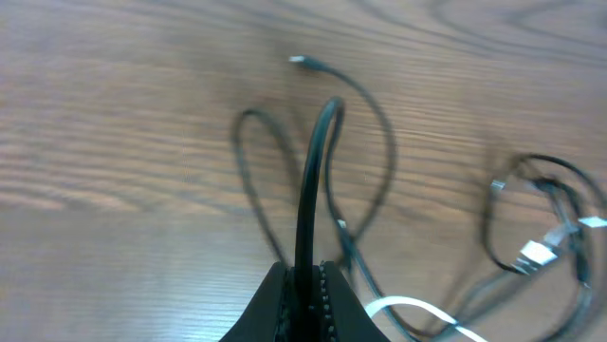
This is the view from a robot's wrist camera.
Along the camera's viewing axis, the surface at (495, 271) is 304 mm out.
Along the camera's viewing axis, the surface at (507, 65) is 356 mm out.
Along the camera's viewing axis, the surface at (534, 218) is 321 mm out.
